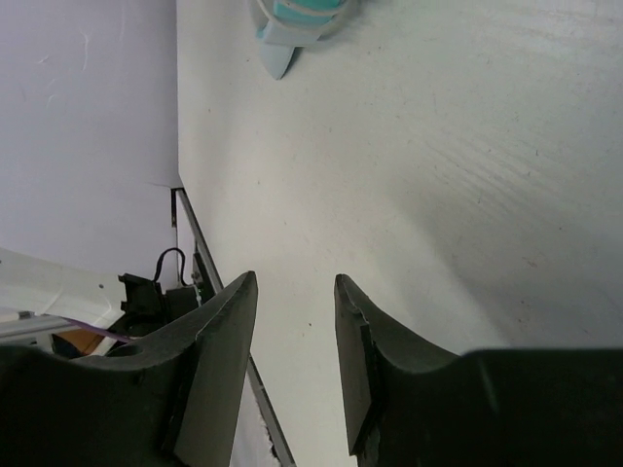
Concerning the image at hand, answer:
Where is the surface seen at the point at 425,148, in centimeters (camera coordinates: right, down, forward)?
(4.9, -3.9, 16.3)

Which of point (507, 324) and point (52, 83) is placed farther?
point (52, 83)

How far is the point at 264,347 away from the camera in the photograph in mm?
395

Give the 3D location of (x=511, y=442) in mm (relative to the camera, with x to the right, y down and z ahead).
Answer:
(17, 17, 32)

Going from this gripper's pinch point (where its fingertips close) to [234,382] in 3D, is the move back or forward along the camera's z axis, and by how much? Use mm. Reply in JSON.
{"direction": "back", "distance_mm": 47}

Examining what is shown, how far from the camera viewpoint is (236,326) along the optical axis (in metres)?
0.10

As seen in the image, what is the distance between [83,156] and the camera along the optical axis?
72.1 centimetres

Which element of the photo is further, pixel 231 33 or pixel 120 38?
pixel 120 38

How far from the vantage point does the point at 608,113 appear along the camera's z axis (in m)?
0.10

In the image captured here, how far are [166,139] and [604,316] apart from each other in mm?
799

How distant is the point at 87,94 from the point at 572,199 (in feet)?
2.54

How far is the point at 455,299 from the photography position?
6.20 inches

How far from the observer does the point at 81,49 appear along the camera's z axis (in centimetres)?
63.0

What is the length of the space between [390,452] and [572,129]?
103 millimetres

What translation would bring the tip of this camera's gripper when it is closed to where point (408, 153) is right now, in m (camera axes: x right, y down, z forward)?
(0.050, -0.056, 0.024)

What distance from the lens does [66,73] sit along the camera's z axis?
2.098 ft

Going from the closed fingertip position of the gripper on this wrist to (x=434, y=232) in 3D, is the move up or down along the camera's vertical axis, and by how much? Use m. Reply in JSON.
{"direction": "up", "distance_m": 0.020}

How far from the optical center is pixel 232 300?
0.358 ft

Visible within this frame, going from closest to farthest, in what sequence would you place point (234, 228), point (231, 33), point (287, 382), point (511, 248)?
1. point (511, 248)
2. point (287, 382)
3. point (231, 33)
4. point (234, 228)

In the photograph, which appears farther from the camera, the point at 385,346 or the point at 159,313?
the point at 159,313

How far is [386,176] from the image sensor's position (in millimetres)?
189

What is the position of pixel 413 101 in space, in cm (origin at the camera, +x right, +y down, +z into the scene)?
(4.5, -6.0, 16.7)

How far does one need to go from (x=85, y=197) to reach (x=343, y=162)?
722 millimetres

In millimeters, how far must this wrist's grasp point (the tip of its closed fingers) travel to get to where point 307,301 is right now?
143

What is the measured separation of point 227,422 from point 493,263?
0.10 m

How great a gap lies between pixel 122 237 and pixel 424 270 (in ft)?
2.71

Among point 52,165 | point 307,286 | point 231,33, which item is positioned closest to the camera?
point 307,286
